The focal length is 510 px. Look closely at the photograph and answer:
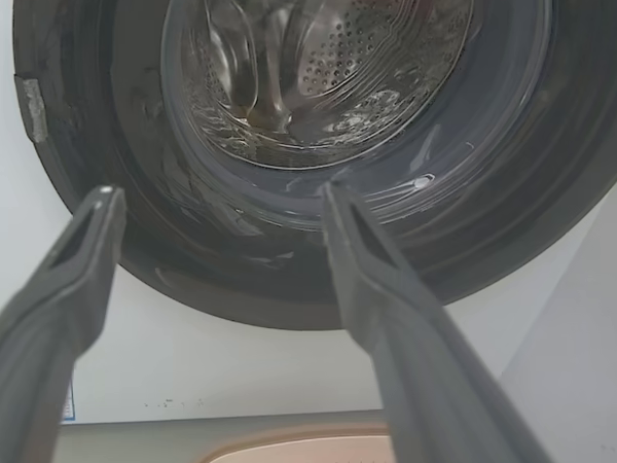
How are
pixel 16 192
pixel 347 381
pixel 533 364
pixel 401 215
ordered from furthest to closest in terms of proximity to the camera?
pixel 533 364
pixel 347 381
pixel 401 215
pixel 16 192

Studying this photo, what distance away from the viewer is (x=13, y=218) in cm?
40.0

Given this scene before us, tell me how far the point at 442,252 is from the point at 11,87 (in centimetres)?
39.5

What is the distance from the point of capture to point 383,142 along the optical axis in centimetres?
50.3

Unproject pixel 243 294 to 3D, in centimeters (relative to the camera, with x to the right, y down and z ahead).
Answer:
(-6.2, 5.9, 47.6)

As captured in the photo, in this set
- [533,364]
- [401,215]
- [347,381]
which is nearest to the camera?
[401,215]

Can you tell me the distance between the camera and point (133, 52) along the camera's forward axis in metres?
0.330

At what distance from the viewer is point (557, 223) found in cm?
48.8

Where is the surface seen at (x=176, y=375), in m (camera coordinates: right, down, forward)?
(-0.151, 0.163, 0.579)

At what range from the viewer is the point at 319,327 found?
520mm

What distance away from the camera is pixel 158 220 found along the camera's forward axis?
408mm

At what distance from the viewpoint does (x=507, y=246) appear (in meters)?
0.498

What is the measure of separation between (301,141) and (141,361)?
0.979ft

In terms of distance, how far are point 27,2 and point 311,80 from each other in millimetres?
243

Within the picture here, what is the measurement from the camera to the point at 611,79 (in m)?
0.417

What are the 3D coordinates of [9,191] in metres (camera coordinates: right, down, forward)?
(-0.246, -0.031, 0.384)

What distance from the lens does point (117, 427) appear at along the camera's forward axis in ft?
2.094

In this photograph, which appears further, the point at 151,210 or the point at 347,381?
the point at 347,381

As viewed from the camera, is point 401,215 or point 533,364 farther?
point 533,364

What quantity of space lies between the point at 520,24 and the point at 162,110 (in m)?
0.292

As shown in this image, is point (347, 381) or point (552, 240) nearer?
point (552, 240)

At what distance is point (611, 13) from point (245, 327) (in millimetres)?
430

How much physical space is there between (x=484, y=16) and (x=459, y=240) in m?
0.199
